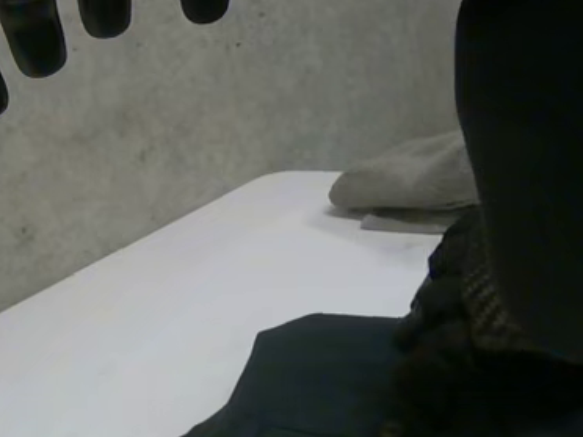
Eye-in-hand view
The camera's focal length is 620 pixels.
**Question:** Find the distance between the grey towel seen at (x=411, y=179) and the camera. [millimetres]
**Answer:** 644

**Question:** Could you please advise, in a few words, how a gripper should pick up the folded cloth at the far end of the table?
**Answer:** Pinch a folded edge gently.

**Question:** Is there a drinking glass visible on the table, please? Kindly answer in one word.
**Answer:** No

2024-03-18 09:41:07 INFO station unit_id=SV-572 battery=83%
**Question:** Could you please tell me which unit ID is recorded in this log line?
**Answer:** The unit ID recorded is SV-572.

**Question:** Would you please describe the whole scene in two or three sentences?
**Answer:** A white tabletop with a rounded corner stands in front of a mottled grey surface. A grey folded cloth lies near the far end, and a dark bluish-green cloth is in the foreground. Black shapes, probably parts of the gripper, block the right side and the upper left edge of the view.

